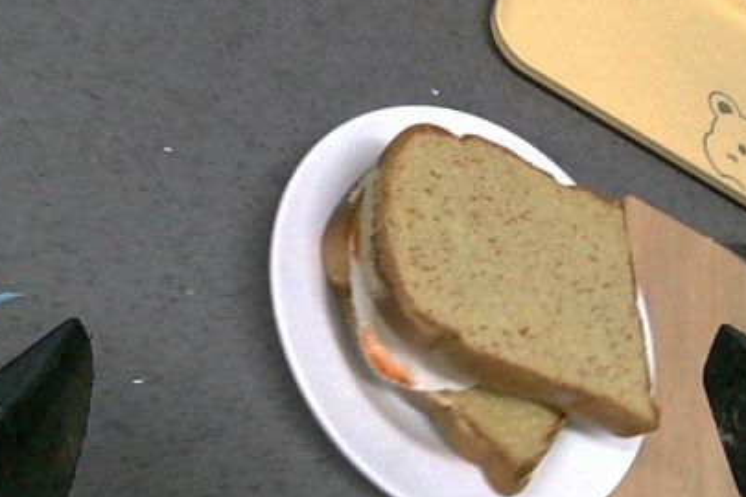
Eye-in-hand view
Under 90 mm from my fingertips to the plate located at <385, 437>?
No.
